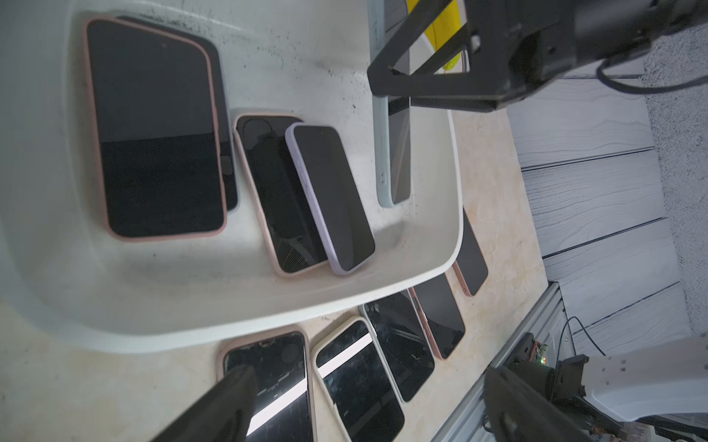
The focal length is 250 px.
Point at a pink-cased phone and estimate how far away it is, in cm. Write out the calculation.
Pixel: (99, 17)
Opposite edges: (143, 25), (167, 239)
Apparent size = √((167 - 143)² + (239 - 25)²) = 215 px
Physical size ≈ 15.4 cm
Distance = focal length × physical size / apparent size = 250 × 15.4 / 215 = 17.9 cm
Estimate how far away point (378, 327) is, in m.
0.301
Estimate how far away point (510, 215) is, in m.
0.537
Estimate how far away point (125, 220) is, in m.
0.172
